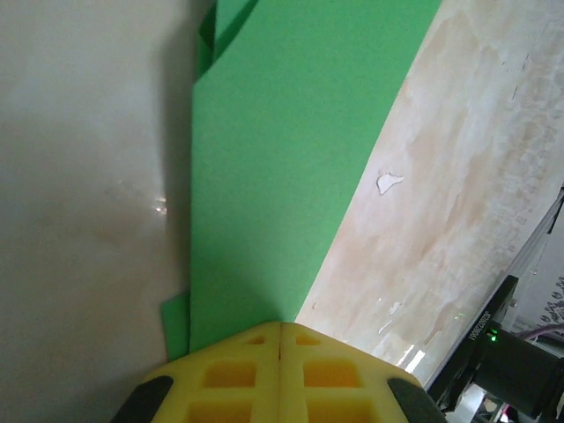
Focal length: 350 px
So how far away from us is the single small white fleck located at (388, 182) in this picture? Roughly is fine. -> around 11 cm
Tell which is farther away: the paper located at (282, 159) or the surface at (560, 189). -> the surface at (560, 189)
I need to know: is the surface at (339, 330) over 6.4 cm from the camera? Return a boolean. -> true
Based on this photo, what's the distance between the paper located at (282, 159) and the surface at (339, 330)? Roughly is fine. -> around 8 cm
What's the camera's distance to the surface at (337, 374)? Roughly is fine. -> around 7 cm
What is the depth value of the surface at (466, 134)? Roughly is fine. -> around 14 cm
